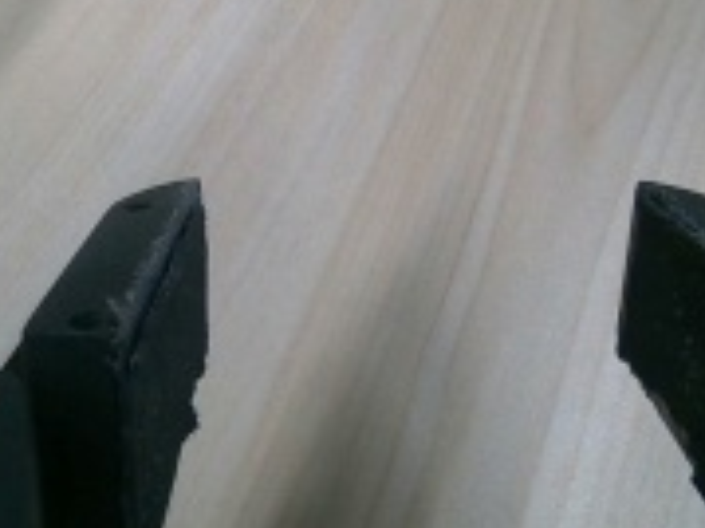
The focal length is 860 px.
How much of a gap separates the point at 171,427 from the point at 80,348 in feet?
0.067

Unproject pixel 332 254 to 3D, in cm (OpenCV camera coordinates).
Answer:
(-0.4, -0.2, 15.6)

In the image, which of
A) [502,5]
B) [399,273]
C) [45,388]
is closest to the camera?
[45,388]

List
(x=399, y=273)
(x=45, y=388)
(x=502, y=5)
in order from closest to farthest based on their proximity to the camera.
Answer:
(x=45, y=388), (x=399, y=273), (x=502, y=5)

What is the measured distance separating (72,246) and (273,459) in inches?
2.01

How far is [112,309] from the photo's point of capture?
7.5 centimetres

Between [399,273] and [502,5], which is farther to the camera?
[502,5]

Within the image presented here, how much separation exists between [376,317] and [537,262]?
0.033m

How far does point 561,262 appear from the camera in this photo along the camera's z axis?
0.528 feet

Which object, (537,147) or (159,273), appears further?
(537,147)

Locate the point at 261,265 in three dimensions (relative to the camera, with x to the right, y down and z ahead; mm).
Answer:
(-16, 0, 153)

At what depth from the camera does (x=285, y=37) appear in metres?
0.173

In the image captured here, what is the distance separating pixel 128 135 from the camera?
16.0cm

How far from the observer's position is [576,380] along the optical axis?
0.500ft

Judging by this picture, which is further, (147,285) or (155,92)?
(155,92)

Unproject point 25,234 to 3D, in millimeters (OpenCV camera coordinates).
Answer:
(-58, -5, 150)

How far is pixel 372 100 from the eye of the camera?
0.170 metres

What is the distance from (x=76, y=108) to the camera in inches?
6.32

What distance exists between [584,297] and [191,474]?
0.250 ft

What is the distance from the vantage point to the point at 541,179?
0.549 feet

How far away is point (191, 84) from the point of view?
166 mm

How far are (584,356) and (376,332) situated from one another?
38mm

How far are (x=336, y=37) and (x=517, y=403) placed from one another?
0.267 feet
